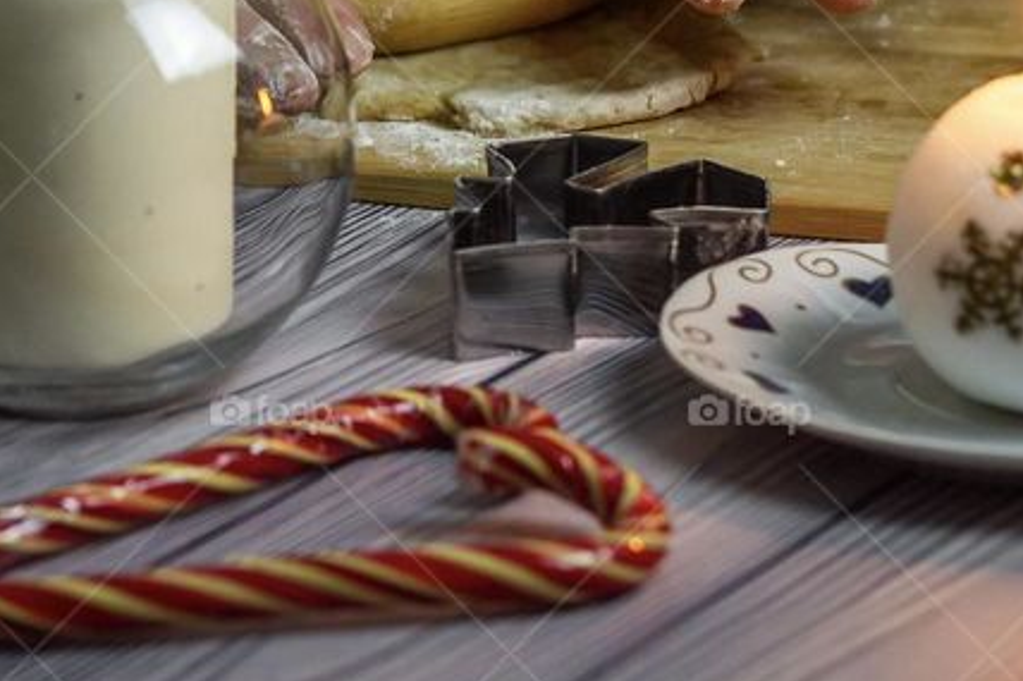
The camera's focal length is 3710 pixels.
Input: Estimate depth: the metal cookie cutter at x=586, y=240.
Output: Looks like 83.1 cm.
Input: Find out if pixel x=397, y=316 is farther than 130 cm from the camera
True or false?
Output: False.
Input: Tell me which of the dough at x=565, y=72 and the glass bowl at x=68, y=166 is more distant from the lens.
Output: That's the dough.
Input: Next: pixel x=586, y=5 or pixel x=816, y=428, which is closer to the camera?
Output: Pixel x=816, y=428 is closer to the camera.
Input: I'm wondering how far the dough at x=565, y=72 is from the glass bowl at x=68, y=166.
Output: Just about 25.5 cm.
